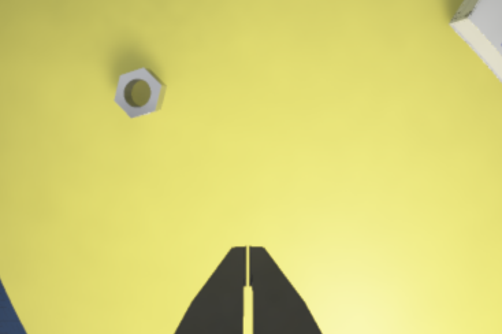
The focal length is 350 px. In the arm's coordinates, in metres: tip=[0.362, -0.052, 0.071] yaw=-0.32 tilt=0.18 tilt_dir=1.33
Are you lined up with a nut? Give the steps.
Nut: at (127, 88)
Spot straight below the gripper: (249, 193)
Offset right in the picture ≈ -0.087 m
Offset up in the picture ≈ 0.083 m
Picture right, in the arm's axes = (cos(yaw), sin(yaw)) = (cos(-0.32), sin(-0.32)) = (0.949, -0.315)
Picture up, in the arm's axes = (-sin(yaw), cos(yaw)) = (0.315, 0.949)
Move = offset right × picture right + offset up × picture up = -0.087 × (0.949, -0.315) + 0.083 × (0.315, 0.949) = (-0.056, 0.106) m
New position = tip + move = (0.362, -0.052) + (-0.056, 0.106) = (0.306, 0.054) m
Distance to move = √((-0.056)² + 0.106²) = 0.120 m
Lined up (within 0.02 m)? 0.120 ≥ 0.02, so no
